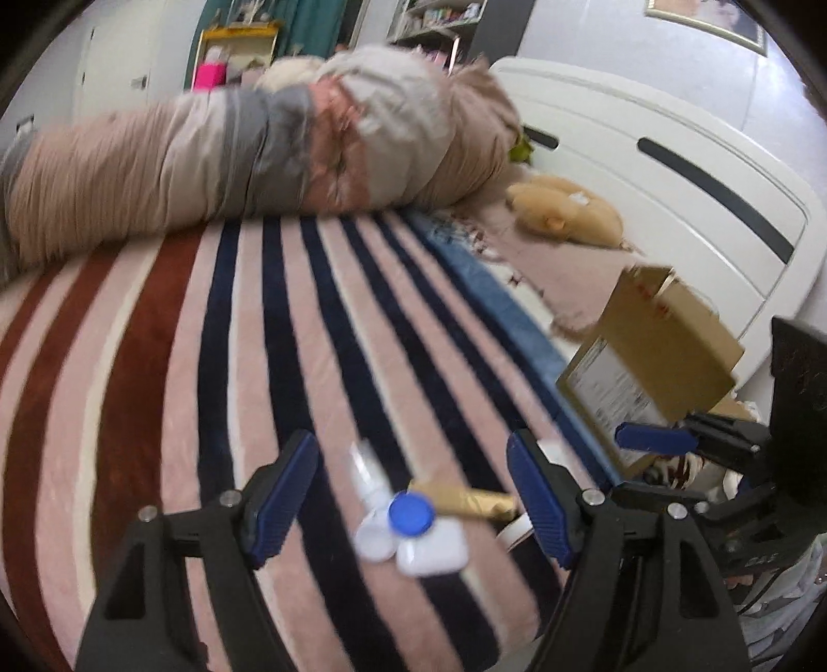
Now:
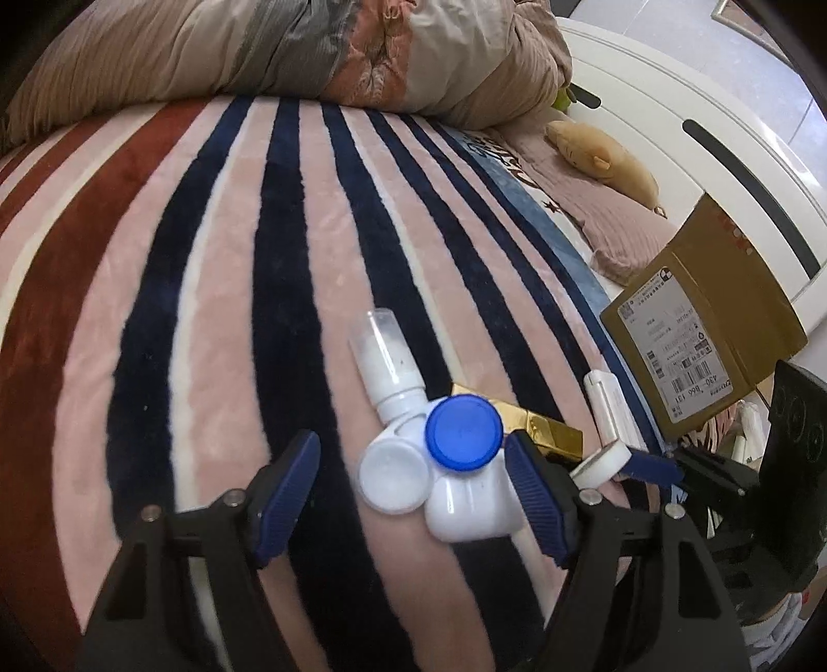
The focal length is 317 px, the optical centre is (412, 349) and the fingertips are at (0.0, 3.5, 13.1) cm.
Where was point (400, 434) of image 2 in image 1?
[376, 517]
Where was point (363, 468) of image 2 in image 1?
[357, 537]
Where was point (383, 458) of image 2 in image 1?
[367, 531]
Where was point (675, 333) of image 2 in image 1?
[616, 393]
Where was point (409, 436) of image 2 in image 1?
[380, 518]
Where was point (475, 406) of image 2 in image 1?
[416, 500]
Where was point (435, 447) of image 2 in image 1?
[394, 525]
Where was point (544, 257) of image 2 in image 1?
[501, 343]
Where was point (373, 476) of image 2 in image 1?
[364, 541]
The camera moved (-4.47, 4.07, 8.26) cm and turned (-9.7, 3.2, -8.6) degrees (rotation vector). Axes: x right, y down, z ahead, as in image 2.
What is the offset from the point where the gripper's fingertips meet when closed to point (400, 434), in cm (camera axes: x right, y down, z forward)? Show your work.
Match in image 1: (376, 517)
Lens distortion: too large to triangulate
Depth by eye ≈ 12.0 cm
Right of the camera = (x - centre x) × depth / focal length = (400 - 412) × 12.0 / 317 = -0.5 cm
Down from the camera = (y - centre y) × depth / focal length = (434 - 349) × 12.0 / 317 = 3.2 cm
Offset = (right, down, depth) - fingertips = (-0.5, 3.2, 12.0) - (0.0, 3.5, 13.1) = (-0.5, -0.3, -1.1) cm
Between the fingers? yes
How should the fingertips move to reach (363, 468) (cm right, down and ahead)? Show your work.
Match in image 1: (357, 537)
Lens distortion: too large to triangulate
Depth by eye ≈ 11.2 cm
Right of the camera ≈ -1.8 cm
Down from the camera ≈ 4.5 cm
Offset = (right, down, depth) - fingertips = (-1.8, 4.5, 11.2) - (0.0, 3.5, 13.1) = (-1.8, 1.0, -1.9) cm
Between the fingers? yes
